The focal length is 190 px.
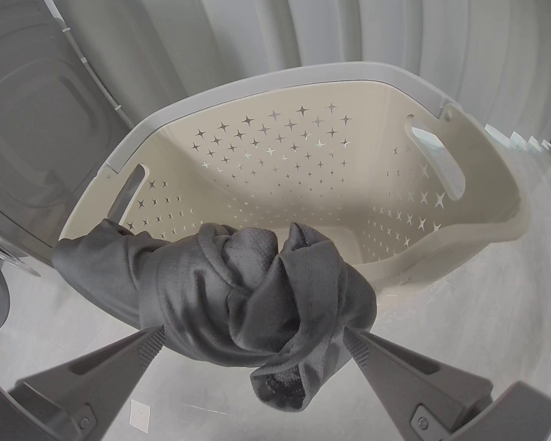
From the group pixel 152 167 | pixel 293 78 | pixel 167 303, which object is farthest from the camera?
pixel 152 167

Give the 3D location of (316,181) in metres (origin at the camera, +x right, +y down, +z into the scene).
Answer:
(0.078, -0.072, 0.359)

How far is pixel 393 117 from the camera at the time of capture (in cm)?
20.9

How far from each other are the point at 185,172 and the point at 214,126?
0.102m

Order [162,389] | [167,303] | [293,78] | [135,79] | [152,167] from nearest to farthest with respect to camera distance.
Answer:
[167,303]
[293,78]
[152,167]
[162,389]
[135,79]

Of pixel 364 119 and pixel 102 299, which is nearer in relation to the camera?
pixel 102 299

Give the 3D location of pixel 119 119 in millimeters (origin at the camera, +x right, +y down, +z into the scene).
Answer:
(-380, -264, 355)

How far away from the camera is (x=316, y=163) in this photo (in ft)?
1.069

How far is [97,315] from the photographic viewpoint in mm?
432

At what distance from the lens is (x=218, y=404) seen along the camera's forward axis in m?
0.280

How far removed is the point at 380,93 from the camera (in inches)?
8.21

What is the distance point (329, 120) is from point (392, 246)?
0.206m

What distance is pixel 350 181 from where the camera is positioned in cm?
34.5

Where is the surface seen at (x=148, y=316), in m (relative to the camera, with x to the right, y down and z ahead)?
(-0.077, 0.059, 0.093)

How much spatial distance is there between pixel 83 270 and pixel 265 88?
0.289 metres

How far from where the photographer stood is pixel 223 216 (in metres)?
0.436

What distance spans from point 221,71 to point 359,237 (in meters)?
0.581

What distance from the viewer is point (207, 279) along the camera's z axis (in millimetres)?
95

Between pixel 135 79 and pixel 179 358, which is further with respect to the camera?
pixel 135 79

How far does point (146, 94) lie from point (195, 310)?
2.162 feet

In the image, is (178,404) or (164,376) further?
(164,376)

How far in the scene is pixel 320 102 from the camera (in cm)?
24.4

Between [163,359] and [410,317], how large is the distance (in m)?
0.562
